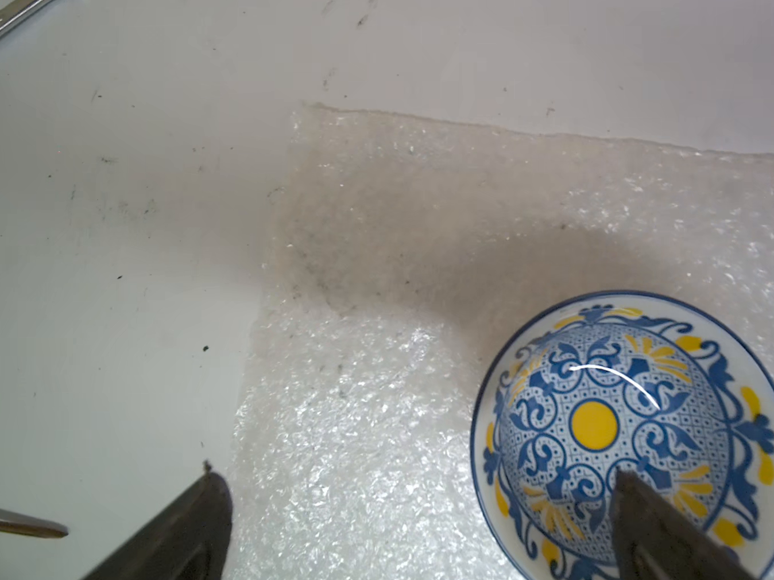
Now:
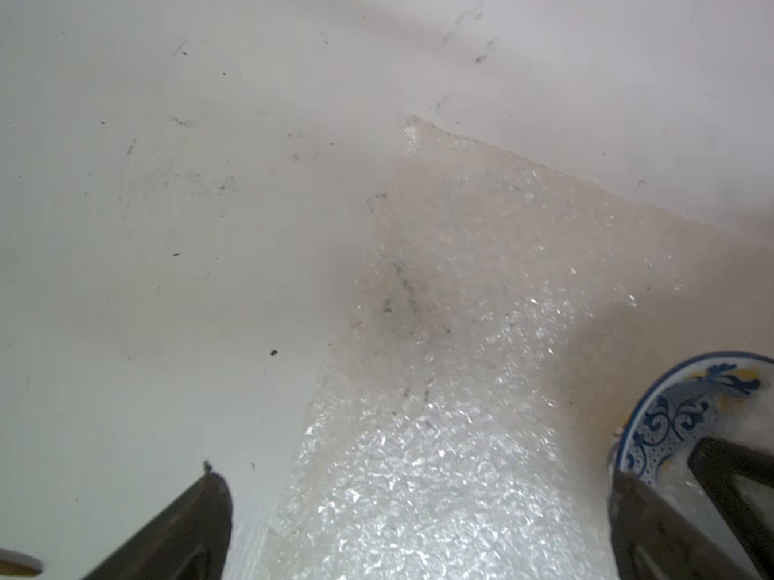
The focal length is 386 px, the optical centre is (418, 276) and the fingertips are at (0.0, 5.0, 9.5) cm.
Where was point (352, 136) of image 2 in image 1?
[246, 137]
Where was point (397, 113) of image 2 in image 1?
[285, 103]
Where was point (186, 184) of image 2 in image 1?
[118, 214]
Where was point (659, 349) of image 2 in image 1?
[570, 291]
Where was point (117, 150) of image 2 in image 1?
[62, 197]
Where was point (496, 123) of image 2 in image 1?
[384, 87]
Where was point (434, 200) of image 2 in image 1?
[327, 182]
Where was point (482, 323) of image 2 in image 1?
[385, 294]
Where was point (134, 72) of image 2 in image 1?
[65, 125]
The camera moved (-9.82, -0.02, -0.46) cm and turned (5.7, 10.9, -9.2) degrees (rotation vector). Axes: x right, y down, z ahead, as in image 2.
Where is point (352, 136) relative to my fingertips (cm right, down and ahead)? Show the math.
In image 1: (246, 137)
Lens distortion: small
Without the rotation = (246, 137) rotated by (-5.7, -10.9, 9.2) degrees = (182, 134)
Parallax in x = 182 - 352 = -170 px
Pixels from centre = 182 - 418 = -236 px
Depth = (focal length · move right - pixels from centre · move ahead) / parallax = (386 · (-9.82) - (-236) · (-0.46)) / (-170) = (-3790.52 - 108.56) / (-170) = -3899.08 / (-170) = 22.9 cm
Right of the camera ≈ -4.0 cm
Down from the camera ≈ -7.8 cm
From the fingertips = (right, down, depth) - fingertips = (-4.0, -7.8, 22.9) - (0.0, 5.0, 9.5) = (-4.0, -12.8, 13.4) cm
Is that point where the fingertips would close? no
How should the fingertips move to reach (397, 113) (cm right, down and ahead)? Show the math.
In image 1: (285, 103)
Lens distortion: small
Without the rotation = (285, 103) rotated by (-5.7, -10.9, 9.2) degrees = (233, 110)
Parallax in x = 233 - 397 = -164 px
Pixels from centre = 233 - 418 = -185 px
Depth = (focal length · move right - pixels from centre · move ahead) / parallax = (386 · (-9.82) - (-185) · (-0.46)) / (-164) = (-3790.52 - 85.1) / (-164) = -3875.62 / (-164) = 23.6 cm
Right of the camera ≈ -1.3 cm
Down from the camera ≈ -9.4 cm
From the fingertips = (right, down, depth) - fingertips = (-1.3, -9.4, 23.6) - (0.0, 5.0, 9.5) = (-1.3, -14.4, 14.1) cm
Is that point where the fingertips would close? no
